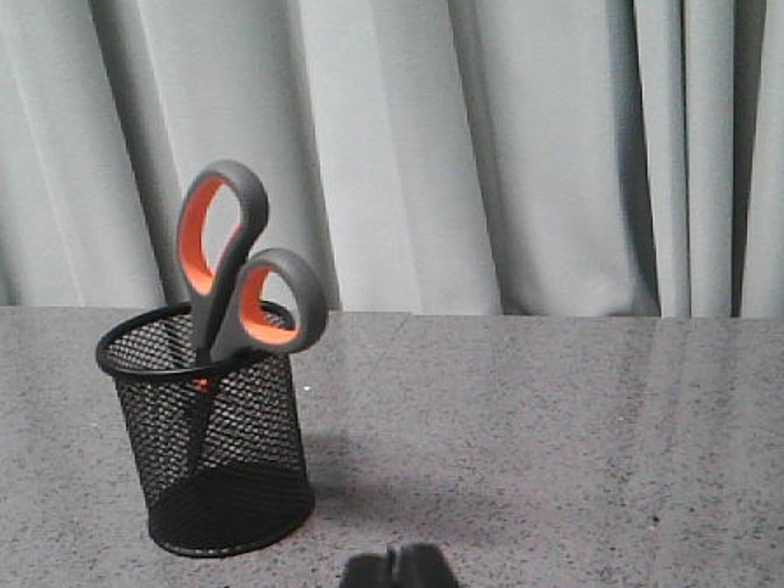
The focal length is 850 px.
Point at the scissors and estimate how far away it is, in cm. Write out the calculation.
Location: (230, 324)
Edges: (233, 161), (263, 351)
Size in pixels = sqrt((263 - 233)**2 + (351 - 161)**2) = 192 px
Actual size ~ 7.4 cm
Distance = focal length * actual size / size in pixels = 850 * 7.4 / 192 = 32.8 cm
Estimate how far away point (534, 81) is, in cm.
61.2
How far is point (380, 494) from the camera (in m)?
0.433
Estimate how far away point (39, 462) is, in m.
0.492
